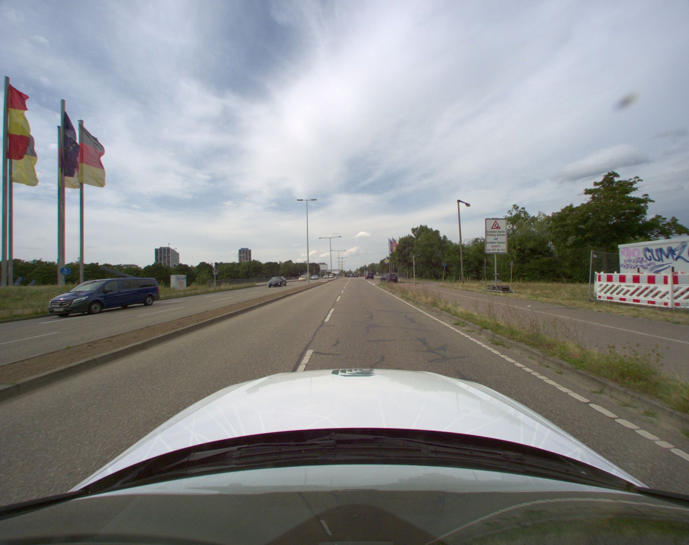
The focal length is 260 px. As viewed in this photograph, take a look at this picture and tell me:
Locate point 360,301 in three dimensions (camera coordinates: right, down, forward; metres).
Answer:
(0.58, 1.61, 13.60)

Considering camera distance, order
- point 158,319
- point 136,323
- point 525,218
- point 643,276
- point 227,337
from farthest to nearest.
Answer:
point 525,218 → point 158,319 → point 136,323 → point 643,276 → point 227,337

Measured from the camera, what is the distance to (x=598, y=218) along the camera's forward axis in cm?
2265

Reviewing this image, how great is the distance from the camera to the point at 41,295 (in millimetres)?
21831

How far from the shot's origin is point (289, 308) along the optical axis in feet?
38.5

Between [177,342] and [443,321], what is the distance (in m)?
7.26

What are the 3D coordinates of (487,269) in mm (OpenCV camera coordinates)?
(18826, -130, 35209)

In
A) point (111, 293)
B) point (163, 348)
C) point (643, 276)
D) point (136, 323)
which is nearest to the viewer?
point (163, 348)

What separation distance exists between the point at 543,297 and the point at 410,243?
38.0m

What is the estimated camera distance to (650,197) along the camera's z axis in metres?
22.8

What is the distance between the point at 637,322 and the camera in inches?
243

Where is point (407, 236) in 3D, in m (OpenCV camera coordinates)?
(11.84, -6.89, 52.32)

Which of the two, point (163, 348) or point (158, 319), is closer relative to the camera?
point (163, 348)

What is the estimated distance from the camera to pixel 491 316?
292 inches

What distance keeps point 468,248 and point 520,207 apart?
18.1m

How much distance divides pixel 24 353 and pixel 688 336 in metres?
13.8

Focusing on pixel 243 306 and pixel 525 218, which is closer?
pixel 243 306

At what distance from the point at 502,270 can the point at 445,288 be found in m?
18.6

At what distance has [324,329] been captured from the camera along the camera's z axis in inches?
278

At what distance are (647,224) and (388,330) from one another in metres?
30.9

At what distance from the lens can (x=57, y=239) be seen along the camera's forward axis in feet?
97.7

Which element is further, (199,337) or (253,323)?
(253,323)

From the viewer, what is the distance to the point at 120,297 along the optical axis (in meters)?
14.9
